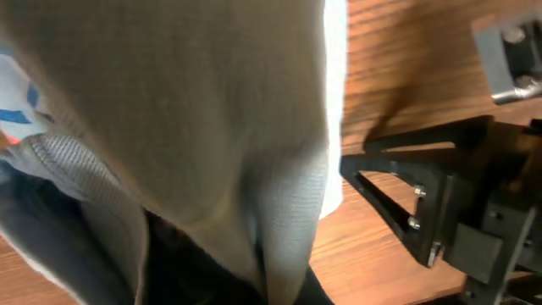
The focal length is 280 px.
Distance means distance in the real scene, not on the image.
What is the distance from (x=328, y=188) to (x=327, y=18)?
0.13 meters

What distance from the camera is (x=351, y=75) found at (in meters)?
0.18

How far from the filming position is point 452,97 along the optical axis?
0.680ft

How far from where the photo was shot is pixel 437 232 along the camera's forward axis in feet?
0.45

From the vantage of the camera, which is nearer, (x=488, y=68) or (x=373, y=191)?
(x=488, y=68)

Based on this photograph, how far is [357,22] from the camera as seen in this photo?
16.5 cm

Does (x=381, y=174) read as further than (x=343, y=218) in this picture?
No

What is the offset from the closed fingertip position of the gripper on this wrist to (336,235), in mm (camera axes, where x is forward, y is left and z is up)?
(183, -66, -49)

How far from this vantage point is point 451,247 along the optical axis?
5.25 inches

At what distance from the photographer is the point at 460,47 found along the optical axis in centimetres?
18.6

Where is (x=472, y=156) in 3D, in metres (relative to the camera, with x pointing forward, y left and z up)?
(0.131, -0.096, -0.001)

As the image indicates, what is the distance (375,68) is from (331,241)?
179 millimetres

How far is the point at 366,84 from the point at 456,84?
0.07m

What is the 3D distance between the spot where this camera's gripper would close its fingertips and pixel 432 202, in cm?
9.0

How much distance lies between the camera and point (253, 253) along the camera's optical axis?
0.08 metres

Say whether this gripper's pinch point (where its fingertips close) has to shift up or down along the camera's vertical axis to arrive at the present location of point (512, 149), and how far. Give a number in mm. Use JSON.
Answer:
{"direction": "up", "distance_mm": 36}

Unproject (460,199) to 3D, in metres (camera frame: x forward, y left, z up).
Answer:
(0.126, -0.087, -0.021)

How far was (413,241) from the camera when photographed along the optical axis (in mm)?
153

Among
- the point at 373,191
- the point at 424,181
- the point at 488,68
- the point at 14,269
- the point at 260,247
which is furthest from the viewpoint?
the point at 14,269

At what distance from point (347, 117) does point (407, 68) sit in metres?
0.05

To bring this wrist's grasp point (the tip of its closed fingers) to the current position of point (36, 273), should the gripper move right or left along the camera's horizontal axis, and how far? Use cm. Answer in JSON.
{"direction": "left", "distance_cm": 20.4}

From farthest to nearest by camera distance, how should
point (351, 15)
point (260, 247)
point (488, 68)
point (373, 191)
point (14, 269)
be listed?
point (14, 269) > point (373, 191) > point (351, 15) > point (488, 68) > point (260, 247)

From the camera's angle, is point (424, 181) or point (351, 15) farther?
point (351, 15)

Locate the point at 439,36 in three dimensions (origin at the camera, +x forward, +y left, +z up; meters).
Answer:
(0.178, -0.109, 0.077)

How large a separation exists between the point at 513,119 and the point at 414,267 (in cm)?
20.6

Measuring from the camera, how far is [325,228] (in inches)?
10.60

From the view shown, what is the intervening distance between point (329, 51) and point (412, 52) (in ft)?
0.19
